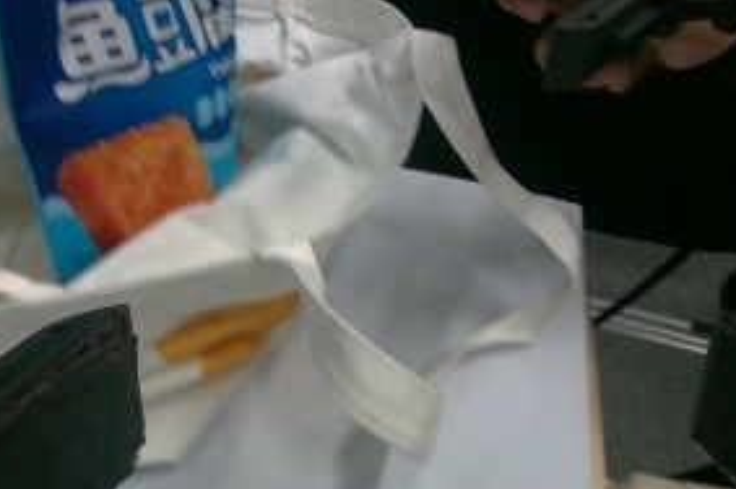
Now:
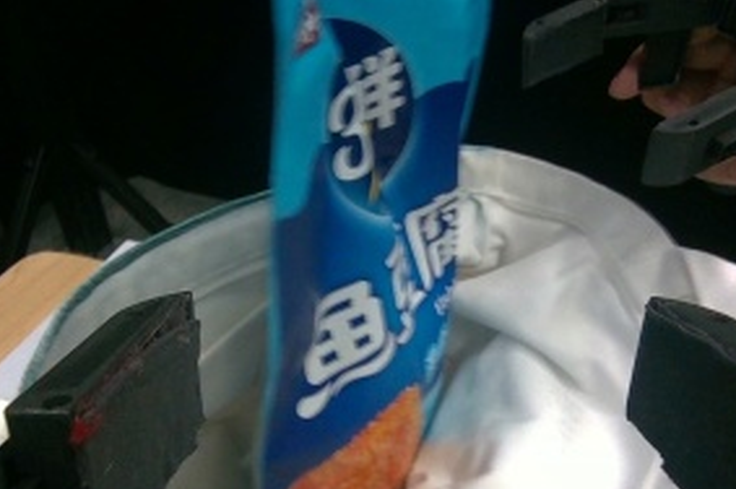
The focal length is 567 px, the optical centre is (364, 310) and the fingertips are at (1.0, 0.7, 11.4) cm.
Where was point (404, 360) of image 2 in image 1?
[166, 88]
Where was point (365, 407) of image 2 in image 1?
[127, 113]
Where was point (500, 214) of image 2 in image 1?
[303, 32]
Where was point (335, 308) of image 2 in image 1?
[85, 17]
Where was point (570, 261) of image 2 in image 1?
[354, 65]
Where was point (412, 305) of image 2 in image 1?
[173, 49]
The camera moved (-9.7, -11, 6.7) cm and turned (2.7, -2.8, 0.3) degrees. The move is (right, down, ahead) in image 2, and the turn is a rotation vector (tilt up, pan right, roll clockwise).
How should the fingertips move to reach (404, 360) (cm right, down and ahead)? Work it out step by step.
In image 1: (166, 88)
Lens distortion: small
With the camera's turn undone = (166, 88) rotated by (-2.7, 2.8, -0.3) degrees = (199, 122)
Disparity in y = 122 − 360 = -238 px
Pixels from centre = 122 − 310 = -188 px
Depth = (focal length × move down − pixels from centre × move ahead) / disparity = (567 × (-11) − (-188) × 6.7) / (-238) = (-6237 − (-1259.6)) / (-238) = -4977.4 / (-238) = 20.9 cm
Right of the camera = (x − centre x) × depth / focal length = (404 − 364) × 20.9 / 567 = 1.5 cm
Down from the camera = (y − centre y) × depth / focal length = (360 − 310) × 20.9 / 567 = 1.8 cm
Offset = (right, down, depth) − fingertips = (1.5, 1.8, 20.9) − (1.0, 0.7, 11.4) = (0.5, 1.1, 9.5) cm
Between the fingers? no
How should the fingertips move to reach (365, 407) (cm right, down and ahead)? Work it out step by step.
In image 1: (127, 113)
Lens distortion: small
With the camera's turn undone = (127, 113) rotated by (-2.7, 2.8, -0.3) degrees = (161, 147)
Disparity in y = 147 − 407 = -260 px
Pixels from centre = 147 − 310 = -163 px
Depth = (focal length × move down − pixels from centre × move ahead) / disparity = (567 × (-11) − (-163) × 6.7) / (-260) = (-6237 − (-1092.1)) / (-260) = -5144.9 / (-260) = 19.8 cm
Right of the camera = (x − centre x) × depth / focal length = (365 − 364) × 19.8 / 567 = 0.0 cm
Down from the camera = (y − centre y) × depth / focal length = (407 − 310) × 19.8 / 567 = 3.4 cm
Offset = (right, down, depth) − fingertips = (0.0, 3.4, 19.8) − (1.0, 0.7, 11.4) = (-1.0, 2.7, 8.4) cm
Between the fingers? no
